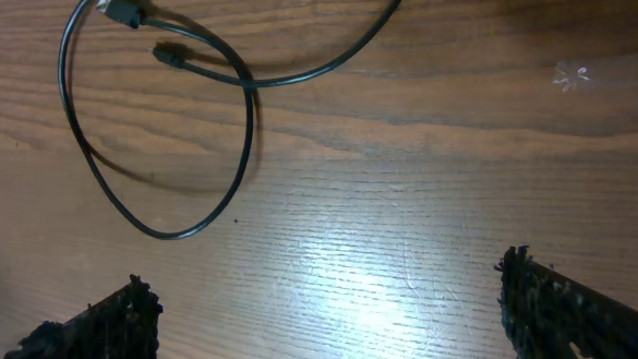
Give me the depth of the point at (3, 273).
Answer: 34.9 cm
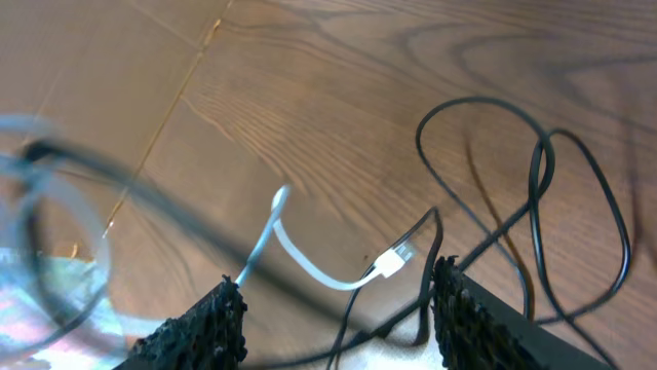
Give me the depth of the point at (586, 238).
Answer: 27.9 cm
